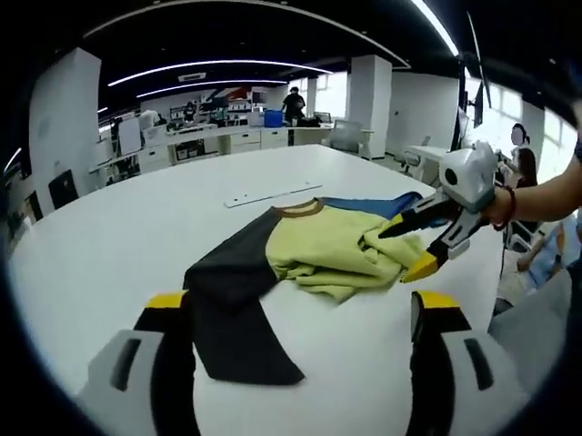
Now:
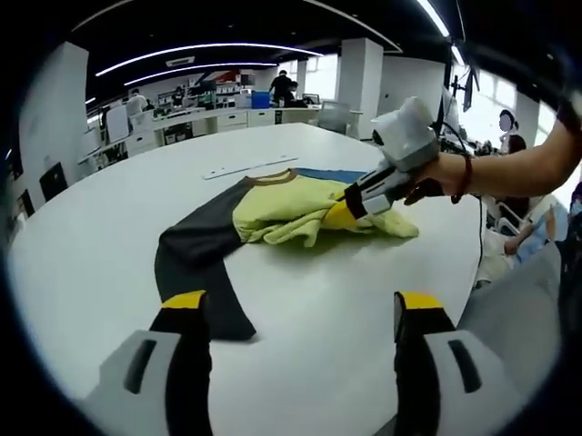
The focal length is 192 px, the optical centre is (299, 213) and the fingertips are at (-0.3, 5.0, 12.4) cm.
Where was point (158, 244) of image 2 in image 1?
[184, 281]
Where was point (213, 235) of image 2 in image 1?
[246, 274]
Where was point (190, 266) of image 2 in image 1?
[224, 307]
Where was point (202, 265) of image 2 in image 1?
[237, 307]
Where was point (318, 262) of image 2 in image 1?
[357, 303]
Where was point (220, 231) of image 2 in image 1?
[254, 269]
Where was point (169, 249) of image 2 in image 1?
[198, 288]
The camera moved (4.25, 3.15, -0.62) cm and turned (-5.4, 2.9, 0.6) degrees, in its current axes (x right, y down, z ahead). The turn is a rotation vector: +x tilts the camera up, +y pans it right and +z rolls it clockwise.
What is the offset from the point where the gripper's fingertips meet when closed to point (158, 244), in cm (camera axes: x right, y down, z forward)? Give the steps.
Match in image 1: (184, 281)
Lens distortion: too large to triangulate
Depth by eye ≈ 24.8 cm
Right of the camera ≈ -23.0 cm
Down from the camera ≈ 5.1 cm
Offset = (right, down, depth) − fingertips = (-23.0, 5.1, 24.8) − (-0.3, 5.0, 12.4) = (-22.7, 0.1, 12.4) cm
Between the fingers? no
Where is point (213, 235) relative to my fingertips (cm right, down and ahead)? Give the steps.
Match in image 1: (246, 274)
Lens distortion: too large to triangulate
Depth by eye ≈ 26.8 cm
Right of the camera ≈ -13.1 cm
Down from the camera ≈ 3.4 cm
Offset = (right, down, depth) − fingertips = (-13.1, 3.4, 26.8) − (-0.3, 5.0, 12.4) = (-12.8, -1.6, 14.4) cm
Between the fingers? no
